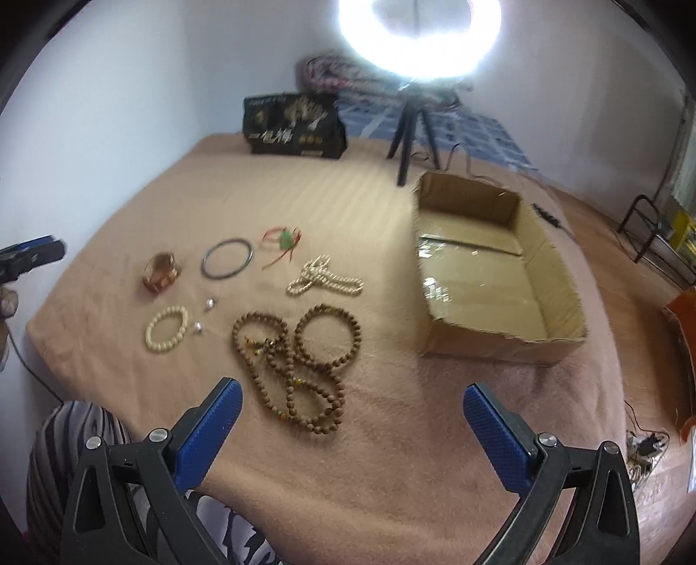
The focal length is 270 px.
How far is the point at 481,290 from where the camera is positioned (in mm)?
279

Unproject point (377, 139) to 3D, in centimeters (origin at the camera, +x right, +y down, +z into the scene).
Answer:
(7.0, -41.5, 59.1)

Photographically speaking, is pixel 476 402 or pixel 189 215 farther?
pixel 189 215

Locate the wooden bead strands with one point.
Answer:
(300, 357)

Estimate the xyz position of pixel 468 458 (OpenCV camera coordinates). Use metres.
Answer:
(0.097, 0.129, 0.177)

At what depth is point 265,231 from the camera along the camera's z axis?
345mm

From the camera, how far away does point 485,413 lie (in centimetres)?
8.6

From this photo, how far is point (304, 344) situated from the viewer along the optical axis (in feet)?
0.800

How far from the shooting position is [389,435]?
194mm

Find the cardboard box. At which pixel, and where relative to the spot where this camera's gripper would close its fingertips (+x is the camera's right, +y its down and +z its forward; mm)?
[561, 304], offset (227, -33, 93)

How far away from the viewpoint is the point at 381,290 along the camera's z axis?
0.283 meters

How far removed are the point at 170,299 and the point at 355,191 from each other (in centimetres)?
32.1

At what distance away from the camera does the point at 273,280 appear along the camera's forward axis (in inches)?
11.46

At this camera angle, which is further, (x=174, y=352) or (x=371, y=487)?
(x=174, y=352)

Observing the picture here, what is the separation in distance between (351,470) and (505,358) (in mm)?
163

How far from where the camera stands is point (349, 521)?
0.150 metres

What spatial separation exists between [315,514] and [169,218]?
18.96 inches

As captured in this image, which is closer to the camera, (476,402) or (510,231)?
(476,402)

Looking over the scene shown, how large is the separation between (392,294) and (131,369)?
30.6 centimetres
